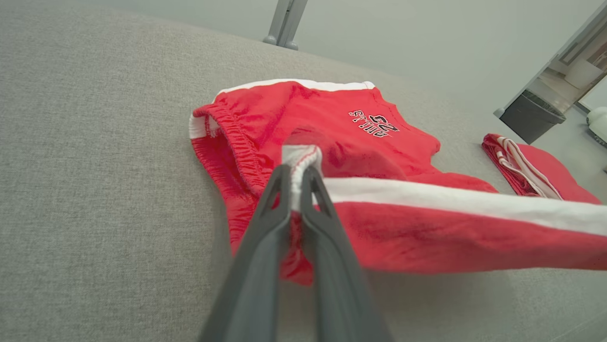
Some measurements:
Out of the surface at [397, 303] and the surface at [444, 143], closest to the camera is the surface at [397, 303].
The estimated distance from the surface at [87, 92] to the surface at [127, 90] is 1.2 inches.
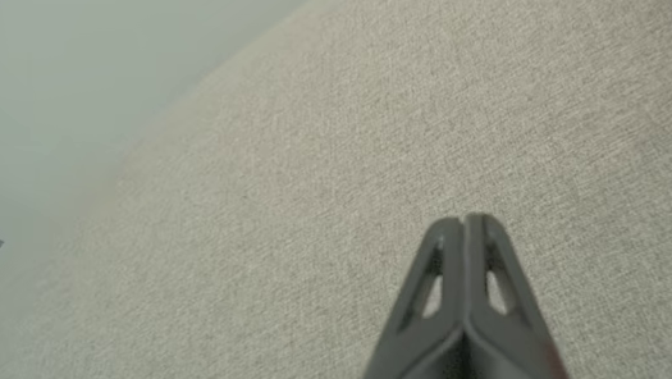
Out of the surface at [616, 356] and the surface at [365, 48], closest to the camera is the surface at [616, 356].
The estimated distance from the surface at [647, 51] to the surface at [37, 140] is 42.1 inches.
